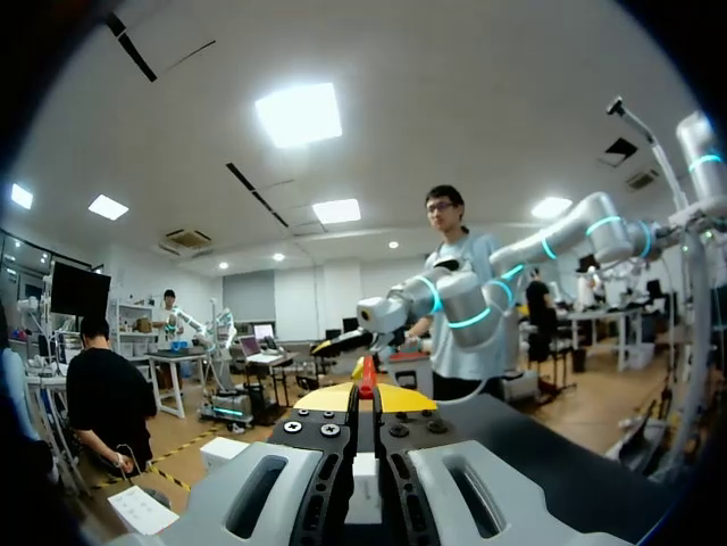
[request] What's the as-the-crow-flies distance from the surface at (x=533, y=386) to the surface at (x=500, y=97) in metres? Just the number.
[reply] 2.68
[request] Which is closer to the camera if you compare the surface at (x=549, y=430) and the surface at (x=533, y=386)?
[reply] surface at (x=549, y=430)
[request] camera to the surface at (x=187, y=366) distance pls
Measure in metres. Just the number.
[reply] 3.68
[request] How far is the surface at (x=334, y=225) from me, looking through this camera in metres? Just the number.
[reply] 3.79
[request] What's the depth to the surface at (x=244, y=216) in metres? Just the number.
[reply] 2.98
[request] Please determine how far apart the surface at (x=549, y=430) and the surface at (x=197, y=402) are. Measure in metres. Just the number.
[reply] 3.85
